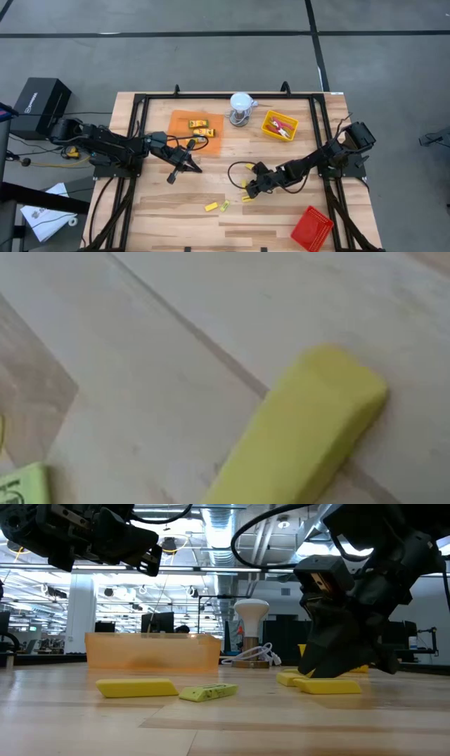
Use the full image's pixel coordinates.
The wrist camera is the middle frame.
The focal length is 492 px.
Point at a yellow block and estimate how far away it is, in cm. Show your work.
Pixel: (290, 444)
Endpoints: (246, 430), (327, 488)
Apparent size = √((327 − 246)² + (488 − 430)²) = 100 px
Actual size ≈ 2.3 cm
Depth = focal length × actual size ÷ apparent size = 492 × 2.3 ÷ 100 = 11.3 cm
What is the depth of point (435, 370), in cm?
10.4
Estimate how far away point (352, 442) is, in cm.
11.0
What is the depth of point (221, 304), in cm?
13.6
